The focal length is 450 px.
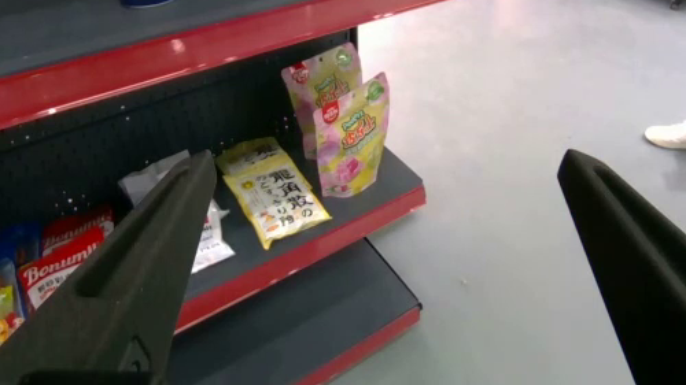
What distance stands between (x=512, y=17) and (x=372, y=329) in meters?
2.009

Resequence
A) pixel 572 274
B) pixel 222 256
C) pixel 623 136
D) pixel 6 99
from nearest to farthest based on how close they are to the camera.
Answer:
pixel 6 99 < pixel 222 256 < pixel 572 274 < pixel 623 136

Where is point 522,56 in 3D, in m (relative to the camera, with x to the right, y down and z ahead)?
(0.851, -0.646, 2.130)

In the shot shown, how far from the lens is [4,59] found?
0.404 m

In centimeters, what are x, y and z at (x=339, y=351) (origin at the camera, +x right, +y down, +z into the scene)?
(-0.8, 37.5, 107.9)

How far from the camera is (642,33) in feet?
7.352

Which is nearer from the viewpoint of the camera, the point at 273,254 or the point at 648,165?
the point at 273,254

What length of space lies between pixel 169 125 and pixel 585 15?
238.5 cm

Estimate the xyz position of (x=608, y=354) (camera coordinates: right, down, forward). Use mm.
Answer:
(666, 406, 1136)

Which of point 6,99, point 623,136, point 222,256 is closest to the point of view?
point 6,99

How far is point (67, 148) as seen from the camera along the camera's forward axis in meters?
0.777

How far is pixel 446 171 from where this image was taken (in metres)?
1.607

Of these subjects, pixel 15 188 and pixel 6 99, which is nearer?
pixel 6 99

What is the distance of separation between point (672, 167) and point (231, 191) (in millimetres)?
1543

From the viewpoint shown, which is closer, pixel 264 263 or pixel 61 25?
pixel 61 25

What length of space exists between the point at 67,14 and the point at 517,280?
121.7cm

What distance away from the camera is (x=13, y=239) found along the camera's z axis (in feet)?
2.523

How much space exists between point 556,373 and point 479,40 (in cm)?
166.5

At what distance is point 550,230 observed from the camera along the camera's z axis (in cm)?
140.8

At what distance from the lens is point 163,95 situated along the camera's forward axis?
81.8cm

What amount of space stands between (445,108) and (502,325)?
0.968 metres

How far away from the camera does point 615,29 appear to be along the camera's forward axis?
7.458 feet

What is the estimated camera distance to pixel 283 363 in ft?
3.496
